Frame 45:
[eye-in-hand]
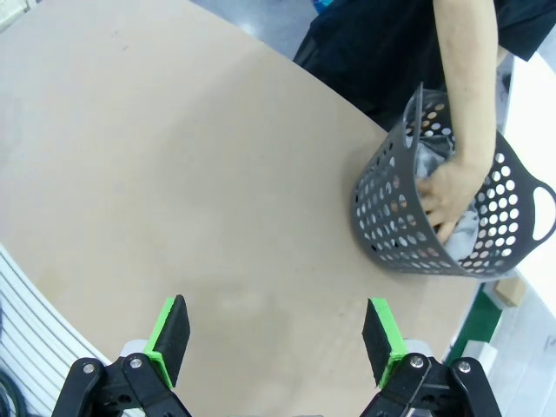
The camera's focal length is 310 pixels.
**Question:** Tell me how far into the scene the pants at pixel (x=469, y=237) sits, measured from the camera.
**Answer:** 42 cm.

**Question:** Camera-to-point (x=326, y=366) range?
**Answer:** 44 cm.

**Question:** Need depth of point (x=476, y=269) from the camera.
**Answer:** 38 cm.

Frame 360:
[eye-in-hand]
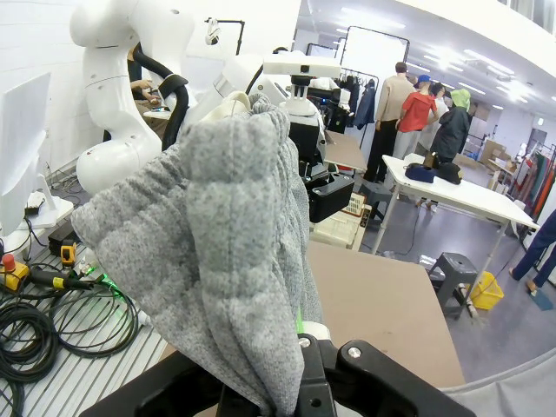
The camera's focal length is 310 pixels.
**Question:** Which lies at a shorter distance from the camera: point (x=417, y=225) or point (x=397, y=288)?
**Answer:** Point (x=397, y=288).

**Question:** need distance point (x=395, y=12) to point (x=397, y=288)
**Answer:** 438 cm.

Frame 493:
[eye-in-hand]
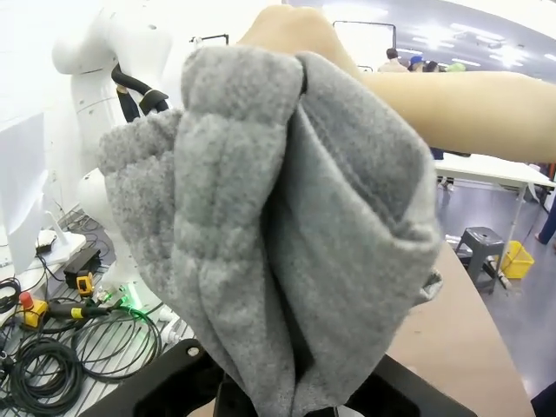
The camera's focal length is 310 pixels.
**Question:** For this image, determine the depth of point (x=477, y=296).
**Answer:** 61 cm.

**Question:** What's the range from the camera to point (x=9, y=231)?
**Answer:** 56 cm.

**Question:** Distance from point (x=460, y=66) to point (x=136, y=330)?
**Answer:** 426 cm.

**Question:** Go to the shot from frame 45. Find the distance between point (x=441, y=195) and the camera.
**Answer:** 37 cm.

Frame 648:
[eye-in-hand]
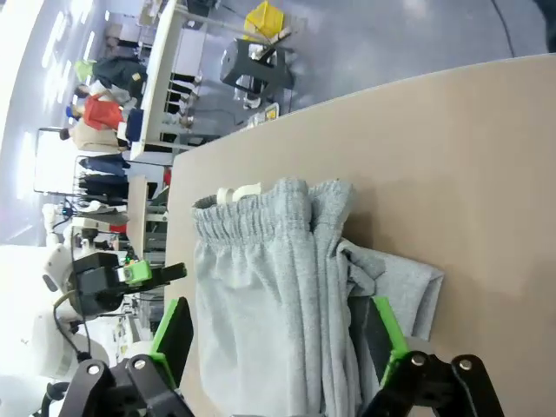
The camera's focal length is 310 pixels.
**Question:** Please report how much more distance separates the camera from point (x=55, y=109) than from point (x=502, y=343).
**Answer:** 465 cm.

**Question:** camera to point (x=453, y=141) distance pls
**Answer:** 17 cm.

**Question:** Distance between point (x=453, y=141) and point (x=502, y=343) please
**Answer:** 12 cm.

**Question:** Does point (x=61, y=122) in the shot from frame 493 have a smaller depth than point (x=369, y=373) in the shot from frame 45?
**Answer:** Nope.

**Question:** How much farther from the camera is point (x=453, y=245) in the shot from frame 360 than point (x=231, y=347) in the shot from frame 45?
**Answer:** 266 cm.

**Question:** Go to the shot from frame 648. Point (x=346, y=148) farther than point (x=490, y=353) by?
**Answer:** 12 cm.

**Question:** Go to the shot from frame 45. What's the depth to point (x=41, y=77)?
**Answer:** 44 cm.

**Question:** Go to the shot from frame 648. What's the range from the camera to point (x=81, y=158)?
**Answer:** 358 cm.

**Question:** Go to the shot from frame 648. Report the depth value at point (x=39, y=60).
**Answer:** 341 cm.

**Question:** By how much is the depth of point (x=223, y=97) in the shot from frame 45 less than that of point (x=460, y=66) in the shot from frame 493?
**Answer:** 268 cm.

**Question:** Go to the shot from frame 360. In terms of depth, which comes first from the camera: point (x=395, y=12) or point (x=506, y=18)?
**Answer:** Point (x=506, y=18).

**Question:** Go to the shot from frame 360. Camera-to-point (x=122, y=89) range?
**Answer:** 64 cm.

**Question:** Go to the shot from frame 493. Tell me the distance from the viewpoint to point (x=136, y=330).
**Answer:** 70 cm.

